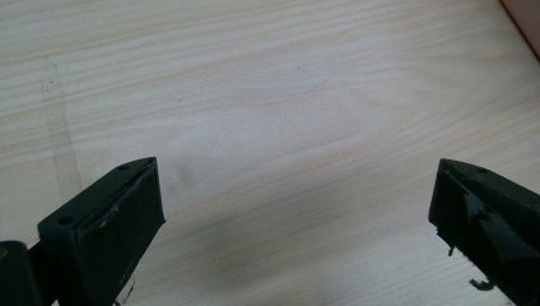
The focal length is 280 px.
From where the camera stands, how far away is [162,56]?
0.15 metres

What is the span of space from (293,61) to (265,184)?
0.07m

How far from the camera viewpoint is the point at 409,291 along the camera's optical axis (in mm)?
126

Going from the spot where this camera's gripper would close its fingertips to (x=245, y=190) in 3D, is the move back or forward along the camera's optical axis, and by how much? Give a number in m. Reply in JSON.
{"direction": "forward", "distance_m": 0.020}

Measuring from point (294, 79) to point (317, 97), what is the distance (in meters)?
0.02

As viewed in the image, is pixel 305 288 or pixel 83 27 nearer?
pixel 305 288

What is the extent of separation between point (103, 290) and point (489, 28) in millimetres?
224

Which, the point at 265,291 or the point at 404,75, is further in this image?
the point at 404,75

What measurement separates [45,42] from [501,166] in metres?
0.25

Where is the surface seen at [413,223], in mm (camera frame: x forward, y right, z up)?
(134, 70, -34)

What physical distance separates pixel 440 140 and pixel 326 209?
0.07 meters

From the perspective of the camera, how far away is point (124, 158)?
0.13 meters

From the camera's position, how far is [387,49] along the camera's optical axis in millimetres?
157

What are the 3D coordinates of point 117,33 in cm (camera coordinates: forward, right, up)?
(15.1, -8.4, 6.6)

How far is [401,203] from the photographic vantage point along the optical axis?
0.446 ft

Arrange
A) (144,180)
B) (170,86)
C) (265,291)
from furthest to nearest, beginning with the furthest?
(170,86)
(265,291)
(144,180)

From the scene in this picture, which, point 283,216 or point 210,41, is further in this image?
point 210,41

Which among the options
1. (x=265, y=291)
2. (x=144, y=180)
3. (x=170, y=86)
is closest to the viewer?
(x=144, y=180)

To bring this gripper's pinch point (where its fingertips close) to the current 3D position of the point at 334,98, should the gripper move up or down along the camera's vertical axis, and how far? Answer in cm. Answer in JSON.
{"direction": "up", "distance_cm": 3.7}

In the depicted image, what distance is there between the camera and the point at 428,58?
0.16 metres

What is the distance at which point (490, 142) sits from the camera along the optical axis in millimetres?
146

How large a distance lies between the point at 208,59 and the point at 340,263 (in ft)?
0.41

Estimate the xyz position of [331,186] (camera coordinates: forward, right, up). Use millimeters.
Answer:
(136, 30, -16)

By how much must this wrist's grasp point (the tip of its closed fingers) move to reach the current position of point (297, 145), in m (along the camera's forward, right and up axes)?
(0.027, 0.004, 0.011)

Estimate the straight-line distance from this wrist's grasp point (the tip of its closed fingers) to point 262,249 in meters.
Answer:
0.04

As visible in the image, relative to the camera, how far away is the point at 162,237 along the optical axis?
12.6 centimetres

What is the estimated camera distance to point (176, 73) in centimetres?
14.7
